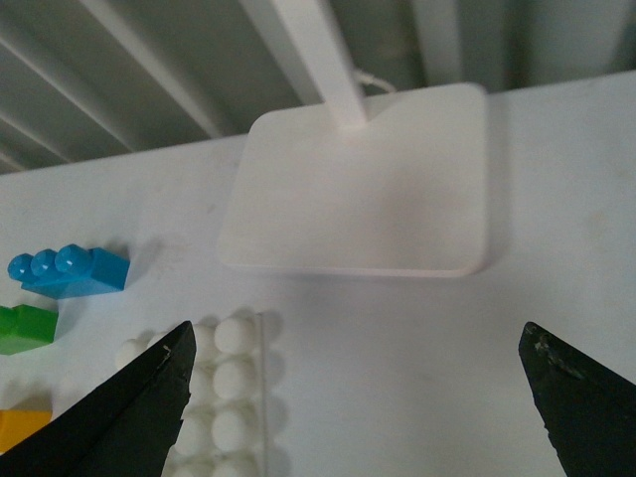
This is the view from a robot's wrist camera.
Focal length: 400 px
Query: What lateral correction lines the TCP up with the yellow block in metres?
Result: left by 0.26
Query: My camera shows the yellow block; should I move up or down in this frame to point straight at it?
Result: down
Query: How much further along its pointing direction must the tool tip go to reach the level of the yellow block in metres?
Result: 0.13
